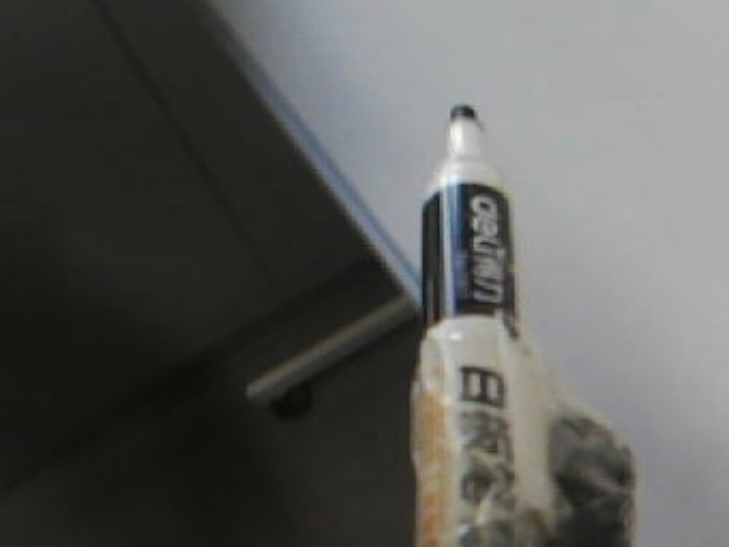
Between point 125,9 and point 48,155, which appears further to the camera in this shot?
point 48,155

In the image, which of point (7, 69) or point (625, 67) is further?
point (7, 69)

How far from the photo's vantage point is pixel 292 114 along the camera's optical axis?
2.238 feet

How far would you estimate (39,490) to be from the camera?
4.261ft

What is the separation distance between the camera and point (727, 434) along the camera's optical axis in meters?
0.404

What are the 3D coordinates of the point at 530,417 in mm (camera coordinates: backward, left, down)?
(-140, -22, 19)

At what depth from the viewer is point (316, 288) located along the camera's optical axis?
1231 millimetres

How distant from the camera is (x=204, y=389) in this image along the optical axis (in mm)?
1286

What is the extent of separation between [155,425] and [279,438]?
0.524 feet

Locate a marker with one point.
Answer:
[477, 382]

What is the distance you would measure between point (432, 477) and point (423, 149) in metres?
0.435

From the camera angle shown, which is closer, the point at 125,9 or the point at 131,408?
the point at 125,9

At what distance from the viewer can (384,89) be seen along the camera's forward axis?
1.904 feet

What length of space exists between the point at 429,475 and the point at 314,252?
3.435 feet

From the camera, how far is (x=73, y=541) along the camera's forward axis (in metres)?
1.253

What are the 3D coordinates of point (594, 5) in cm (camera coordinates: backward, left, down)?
(-42.9, -9.4, -10.9)

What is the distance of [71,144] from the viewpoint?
928mm

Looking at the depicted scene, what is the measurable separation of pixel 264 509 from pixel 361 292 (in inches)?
10.76
